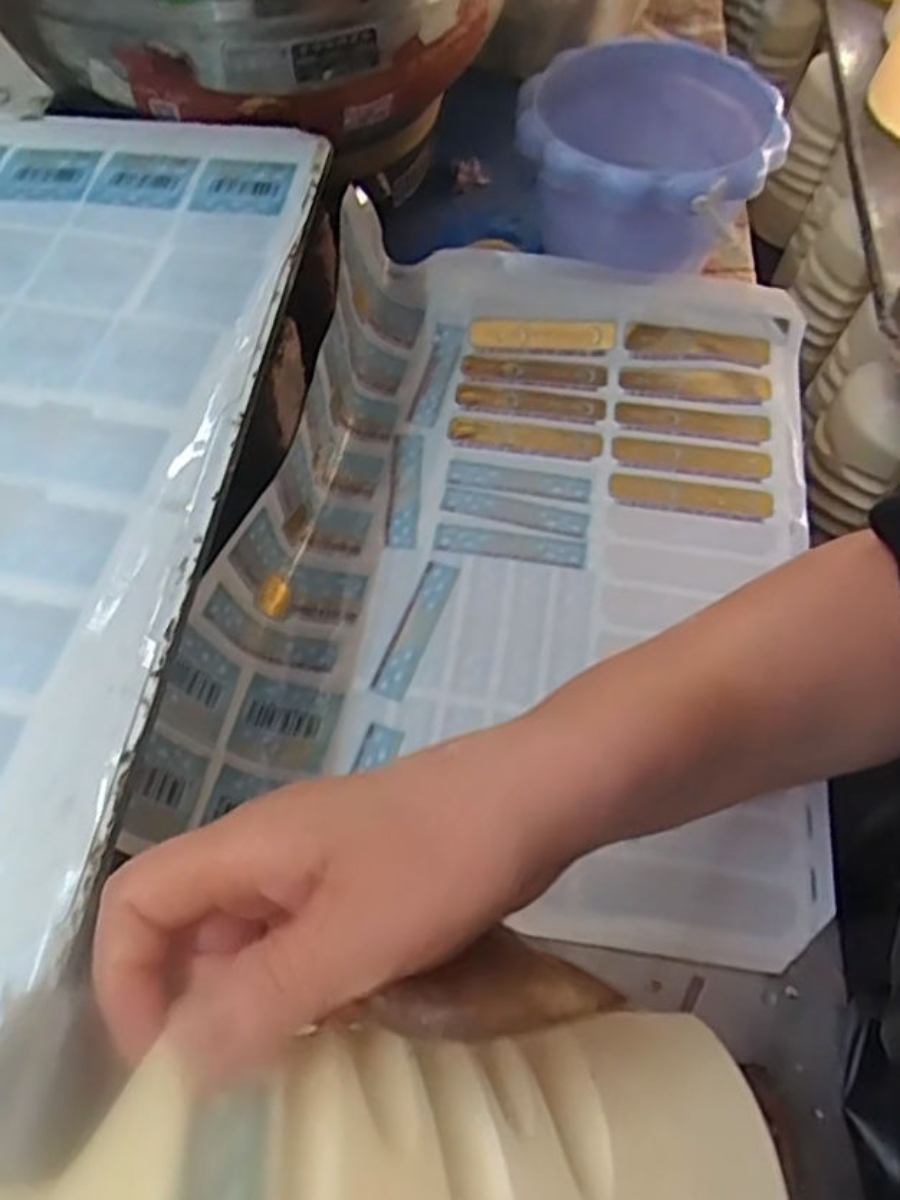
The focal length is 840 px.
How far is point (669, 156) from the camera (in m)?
0.49
